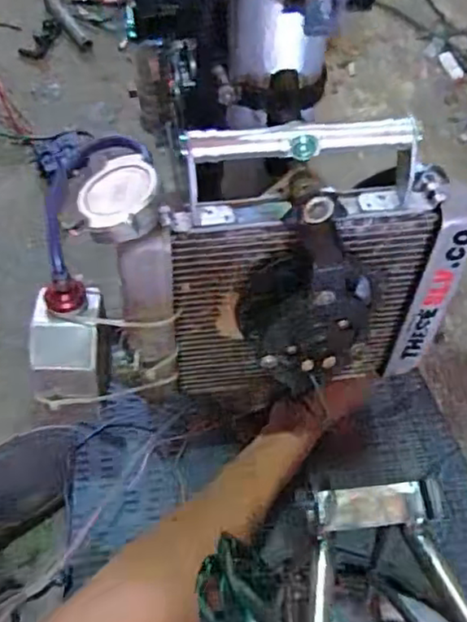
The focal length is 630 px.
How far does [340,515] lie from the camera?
0.313 m

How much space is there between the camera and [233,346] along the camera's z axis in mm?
484

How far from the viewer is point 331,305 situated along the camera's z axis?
0.404 metres

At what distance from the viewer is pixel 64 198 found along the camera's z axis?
98.0 cm

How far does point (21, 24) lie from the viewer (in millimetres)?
1090

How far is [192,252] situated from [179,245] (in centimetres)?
1.1

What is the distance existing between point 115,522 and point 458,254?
0.379 metres

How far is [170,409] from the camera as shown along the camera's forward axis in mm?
647

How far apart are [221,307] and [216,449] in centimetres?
23.3

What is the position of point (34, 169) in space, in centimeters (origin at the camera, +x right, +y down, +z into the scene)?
(-31.9, -22.5, 98.8)

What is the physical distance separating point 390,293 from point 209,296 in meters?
0.133

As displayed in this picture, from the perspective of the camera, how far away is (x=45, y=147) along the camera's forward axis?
3.257ft

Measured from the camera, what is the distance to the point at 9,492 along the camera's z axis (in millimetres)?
784

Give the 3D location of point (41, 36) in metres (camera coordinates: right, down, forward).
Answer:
(-0.335, -0.475, 1.083)

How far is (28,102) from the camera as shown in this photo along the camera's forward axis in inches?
42.15

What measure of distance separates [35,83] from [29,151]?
0.526ft

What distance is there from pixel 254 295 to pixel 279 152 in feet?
0.315

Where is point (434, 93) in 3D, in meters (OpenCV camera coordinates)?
(0.325, -0.358, 1.089)
